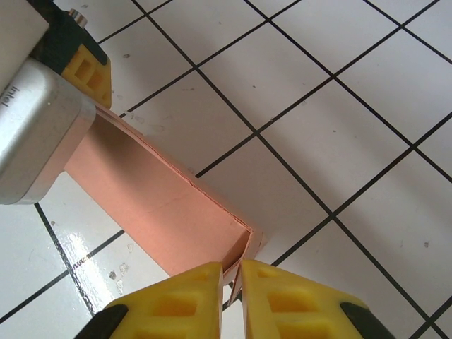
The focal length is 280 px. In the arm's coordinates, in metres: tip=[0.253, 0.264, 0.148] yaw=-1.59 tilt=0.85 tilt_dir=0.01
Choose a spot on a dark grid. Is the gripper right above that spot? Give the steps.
Dark grid: at (332, 217)
Spot straight below the gripper: (237, 282)
Gap right in the picture ≈ 0.081 m
Gap up in the picture ≈ 0.051 m
Picture right, in the arm's axes = (cos(yaw), sin(yaw)) = (cos(-1.59), sin(-1.59)) = (-0.019, -1.000)
Picture up, in the arm's axes = (-sin(yaw), cos(yaw)) = (1.000, -0.019)
Move = gap right × picture right + gap up × picture up = 0.081 × (-0.019, -1.000) + 0.051 × (1.000, -0.019) = (0.049, -0.082) m
New position = tip + move = (0.253, 0.264) + (0.049, -0.082) = (0.302, 0.182) m
Distance to move = √(0.049² + (-0.082)²) = 0.096 m
Lined up (within 0.02 m)? 0.096 ≥ 0.02, so no
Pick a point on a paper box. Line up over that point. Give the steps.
Paper box: at (165, 208)
Spot straight below the gripper: (237, 282)
Gap right in the picture ≈ -0.034 m
Gap up in the picture ≈ 0.033 m
Picture right, in the arm's axes = (cos(yaw), sin(yaw)) = (cos(-1.59), sin(-1.59)) = (-0.019, -1.000)
Picture up, in the arm's axes = (-sin(yaw), cos(yaw)) = (1.000, -0.019)
Move = gap right × picture right + gap up × picture up = -0.034 × (-0.019, -1.000) + 0.033 × (1.000, -0.019) = (0.034, 0.033) m
New position = tip + move = (0.253, 0.264) + (0.034, 0.033) = (0.287, 0.297) m
Distance to move = √(0.034² + 0.033²) = 0.047 m
Lined up already (within 0.02 m)? 0.047 ≥ 0.02, so no
